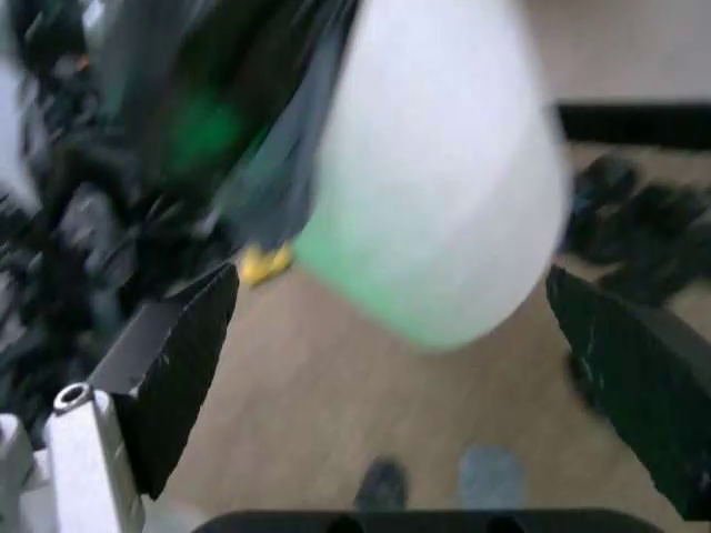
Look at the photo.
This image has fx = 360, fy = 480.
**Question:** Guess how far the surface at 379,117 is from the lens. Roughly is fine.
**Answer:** about 19 cm

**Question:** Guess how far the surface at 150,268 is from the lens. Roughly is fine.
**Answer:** about 93 cm

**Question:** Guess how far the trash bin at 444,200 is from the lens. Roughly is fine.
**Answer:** about 22 cm

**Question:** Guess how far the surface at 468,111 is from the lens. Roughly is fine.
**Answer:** about 20 cm

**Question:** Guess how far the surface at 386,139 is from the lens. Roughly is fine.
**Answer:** about 19 cm

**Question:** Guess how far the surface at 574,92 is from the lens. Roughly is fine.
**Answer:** about 48 cm

